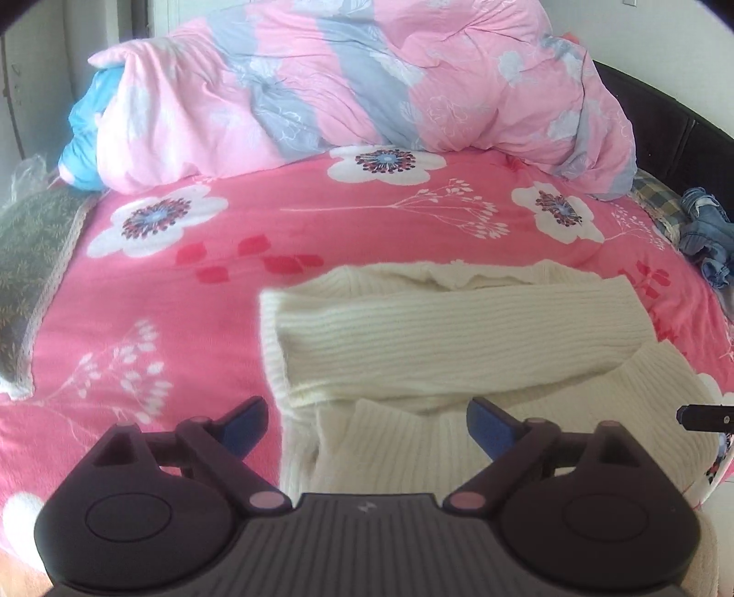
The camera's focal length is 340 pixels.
<question>How much distance lies between the spot at pixel (250, 483) and the spot at pixel (432, 472), point to point, in mm? Number only.</question>
<answer>207</answer>
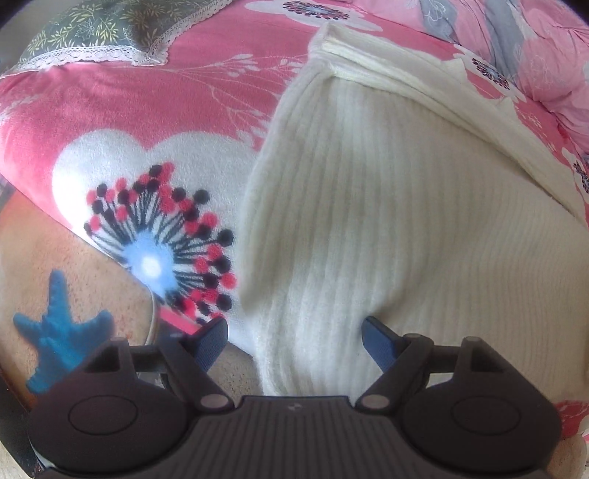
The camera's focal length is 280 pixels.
<question>How much distance lies between the spot at pixel (459, 176) and the spot at pixel (194, 193), point to point, in mm? Number only.</question>
<answer>190</answer>
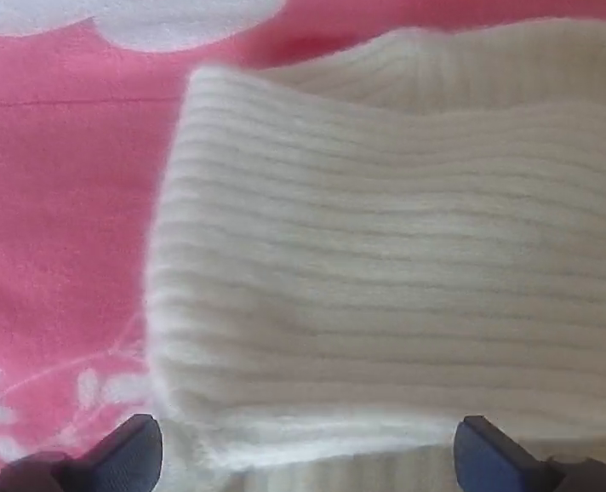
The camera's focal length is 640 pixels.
<question>How much distance lies between the spot at pixel (393, 283) and the spot at pixel (271, 454), point to point, in mm? Number only.</question>
<answer>66</answer>
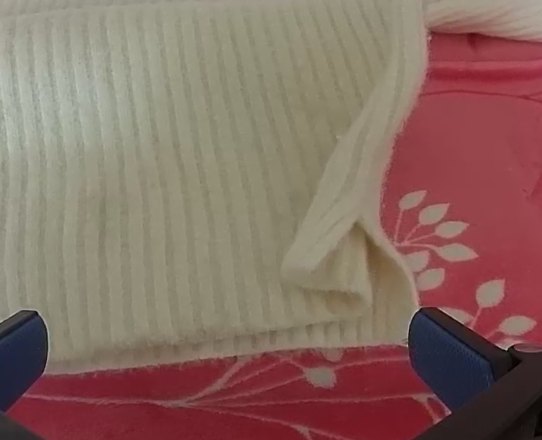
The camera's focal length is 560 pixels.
<question>How much distance lies between the spot at pixel (190, 31) and the spot at pixel (256, 182), point to point, in mm? Number only.</question>
<answer>101</answer>
